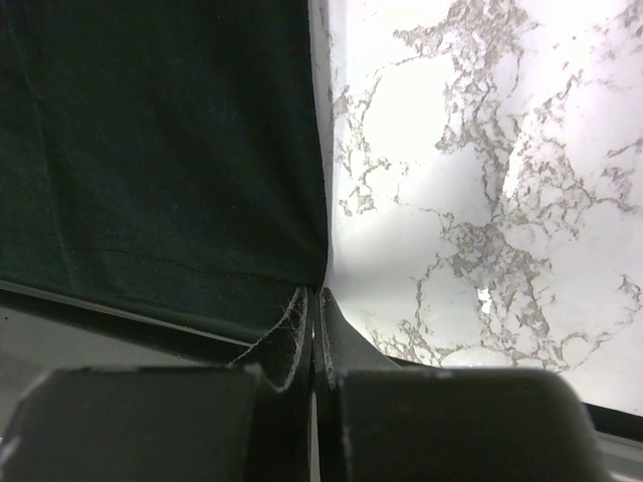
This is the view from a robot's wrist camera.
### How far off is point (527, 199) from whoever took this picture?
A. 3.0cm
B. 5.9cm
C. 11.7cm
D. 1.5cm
C.

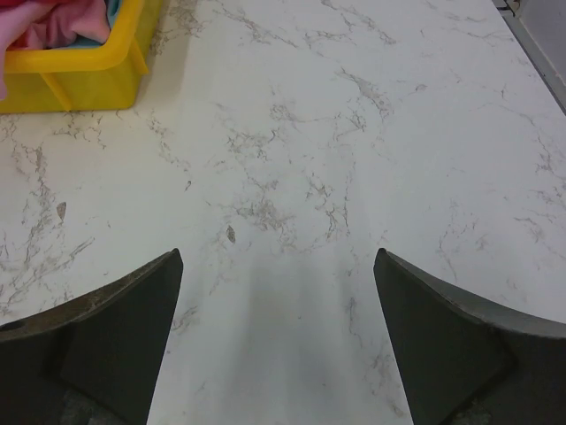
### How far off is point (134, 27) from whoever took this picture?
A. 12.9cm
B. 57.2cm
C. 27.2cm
C.

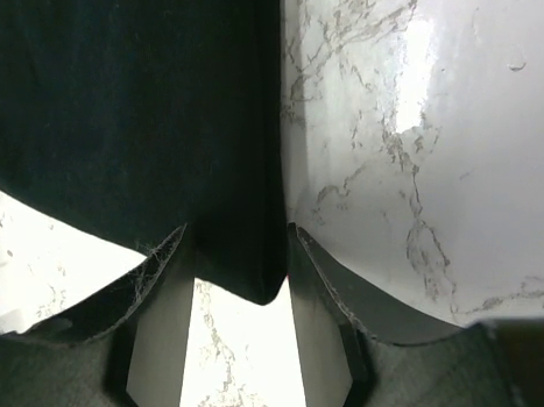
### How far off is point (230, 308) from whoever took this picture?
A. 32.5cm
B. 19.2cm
B.

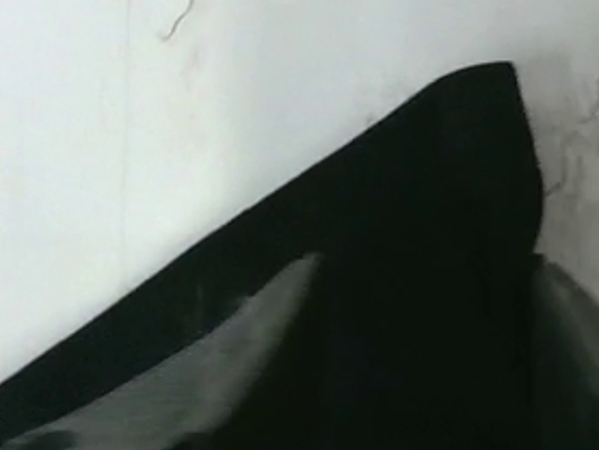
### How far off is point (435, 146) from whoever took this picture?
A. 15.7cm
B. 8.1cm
A.

